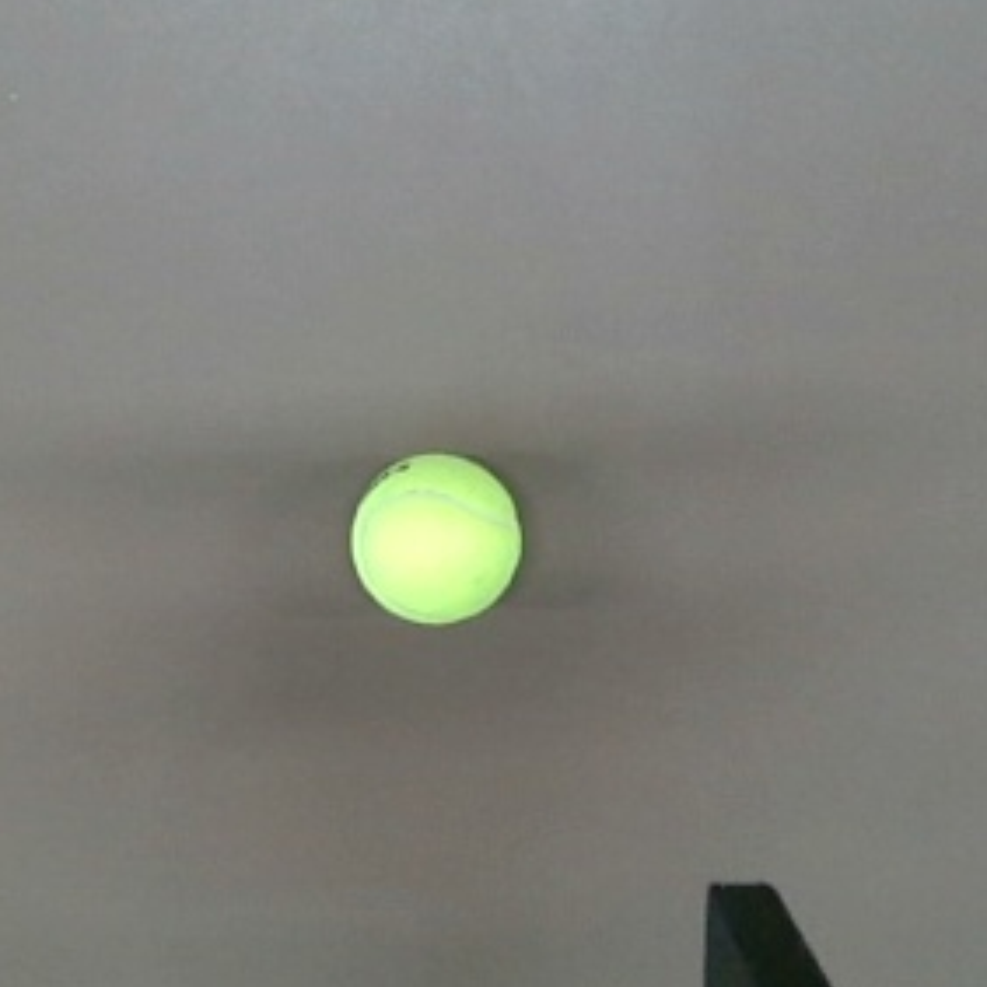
estimated width of the ball: 63 mm
the ball depth from viewpoint: 504 mm
